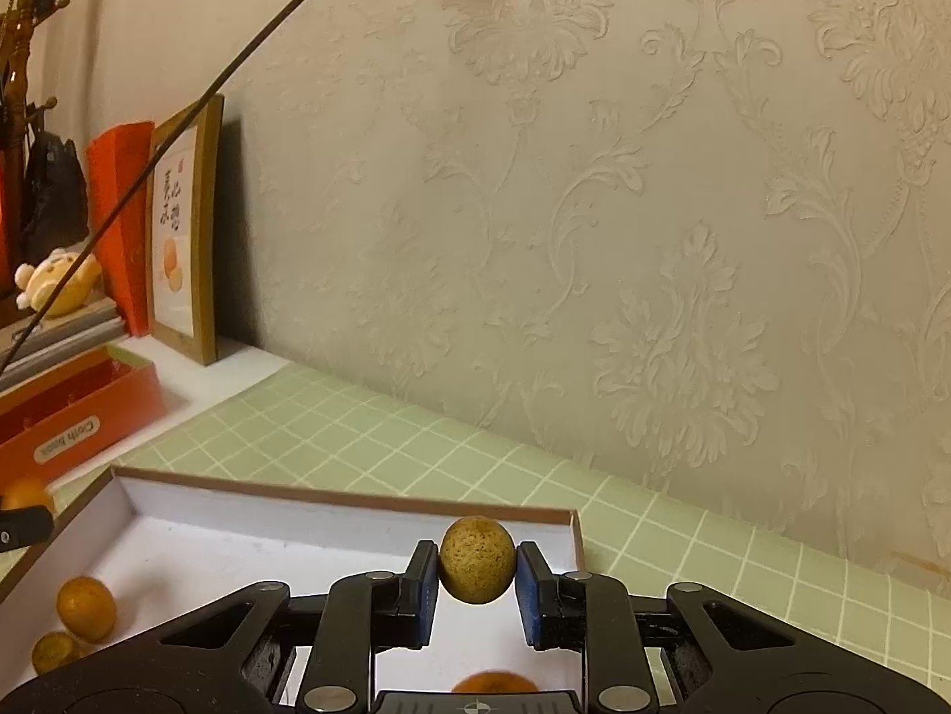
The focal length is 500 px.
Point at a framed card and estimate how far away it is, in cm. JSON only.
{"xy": [181, 185], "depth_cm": 52.2}
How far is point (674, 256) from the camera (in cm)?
29.2
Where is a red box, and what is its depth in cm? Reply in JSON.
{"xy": [92, 401], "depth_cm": 37.9}
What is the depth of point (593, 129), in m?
0.28
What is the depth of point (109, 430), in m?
0.40
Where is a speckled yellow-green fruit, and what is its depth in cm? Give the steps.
Position in the image: (476, 549)
Endpoints: (477, 516), (477, 604)
Apparent size = 604 - 516 = 88 px
True size ≈ 2.4 cm
Depth = focal length * true size / apparent size = 500 * 2.4 / 88 = 13.6 cm
